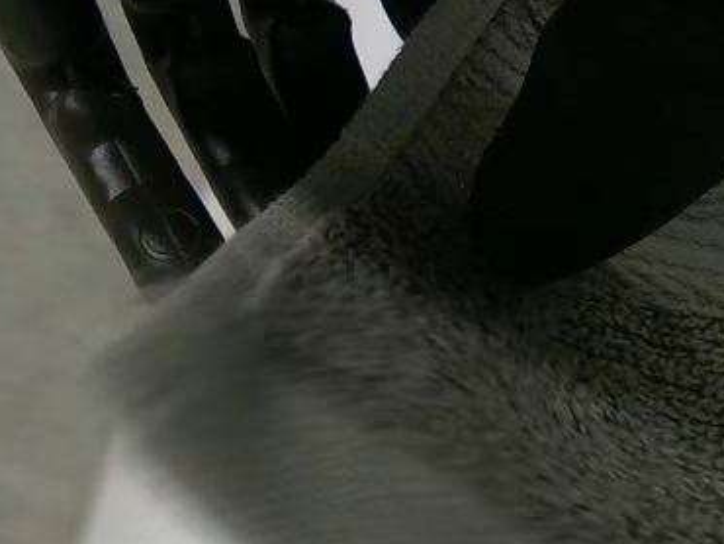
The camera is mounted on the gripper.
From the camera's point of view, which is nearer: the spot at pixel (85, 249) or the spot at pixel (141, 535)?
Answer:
spot at pixel (141, 535)
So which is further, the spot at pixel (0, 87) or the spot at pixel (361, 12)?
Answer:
spot at pixel (0, 87)
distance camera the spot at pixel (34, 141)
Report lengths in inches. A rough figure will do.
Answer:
24
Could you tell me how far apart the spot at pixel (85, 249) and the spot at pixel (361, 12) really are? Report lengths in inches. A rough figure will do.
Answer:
12
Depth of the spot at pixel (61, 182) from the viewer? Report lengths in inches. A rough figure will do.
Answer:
24
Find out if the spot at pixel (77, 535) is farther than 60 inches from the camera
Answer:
nope
